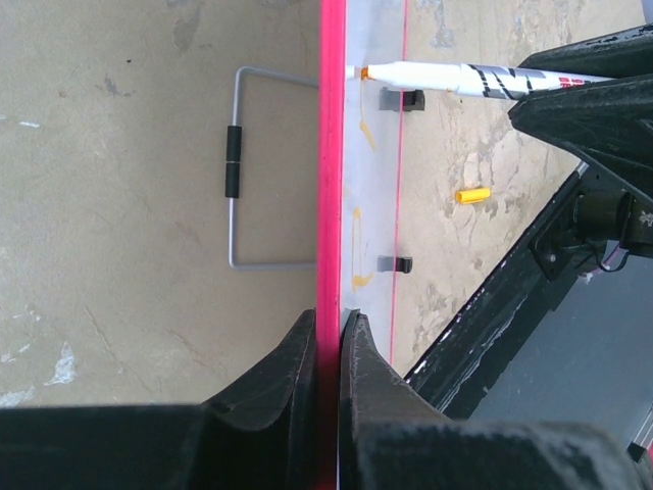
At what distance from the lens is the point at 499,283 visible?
50.7 cm

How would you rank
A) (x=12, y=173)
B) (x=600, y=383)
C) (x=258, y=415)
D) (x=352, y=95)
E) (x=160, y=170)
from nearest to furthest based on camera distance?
(x=258, y=415) → (x=352, y=95) → (x=12, y=173) → (x=160, y=170) → (x=600, y=383)

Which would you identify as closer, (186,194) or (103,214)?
(103,214)

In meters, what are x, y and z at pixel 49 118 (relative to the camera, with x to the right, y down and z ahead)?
(-0.172, -0.078, 0.284)

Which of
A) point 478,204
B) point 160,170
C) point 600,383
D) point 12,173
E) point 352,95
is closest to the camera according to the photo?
point 352,95

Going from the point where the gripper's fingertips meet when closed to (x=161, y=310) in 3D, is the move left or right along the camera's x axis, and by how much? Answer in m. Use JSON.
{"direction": "left", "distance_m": 0.124}

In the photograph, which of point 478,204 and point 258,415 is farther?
point 478,204

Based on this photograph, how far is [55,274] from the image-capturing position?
0.974 feet

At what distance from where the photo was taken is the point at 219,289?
0.350 m

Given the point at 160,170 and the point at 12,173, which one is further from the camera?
the point at 160,170

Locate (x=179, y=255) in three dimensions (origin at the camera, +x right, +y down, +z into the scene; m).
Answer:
(-0.109, 0.008, 0.332)

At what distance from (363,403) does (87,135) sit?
0.952 ft

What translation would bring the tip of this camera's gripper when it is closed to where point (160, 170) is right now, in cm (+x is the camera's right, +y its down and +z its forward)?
(-11.9, -7.8, 17.0)

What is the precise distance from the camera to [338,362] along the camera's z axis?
0.108 meters

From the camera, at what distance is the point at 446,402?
0.485 metres

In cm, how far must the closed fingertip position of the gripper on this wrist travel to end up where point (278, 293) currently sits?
23.1

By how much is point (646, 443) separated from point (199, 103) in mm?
928

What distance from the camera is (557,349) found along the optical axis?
58.2 cm

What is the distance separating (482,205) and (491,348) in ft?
0.566

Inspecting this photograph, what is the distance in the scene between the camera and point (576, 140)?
148 millimetres

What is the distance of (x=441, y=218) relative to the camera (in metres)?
0.452

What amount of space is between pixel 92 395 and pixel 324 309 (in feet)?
0.912

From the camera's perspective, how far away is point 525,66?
0.140 m

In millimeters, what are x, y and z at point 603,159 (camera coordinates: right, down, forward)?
(100, -31, 150)

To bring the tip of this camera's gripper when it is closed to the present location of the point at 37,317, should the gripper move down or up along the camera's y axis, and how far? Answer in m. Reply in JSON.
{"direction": "down", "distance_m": 0.022}

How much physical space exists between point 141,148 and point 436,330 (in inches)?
13.23

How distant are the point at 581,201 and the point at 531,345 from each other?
19.5 cm
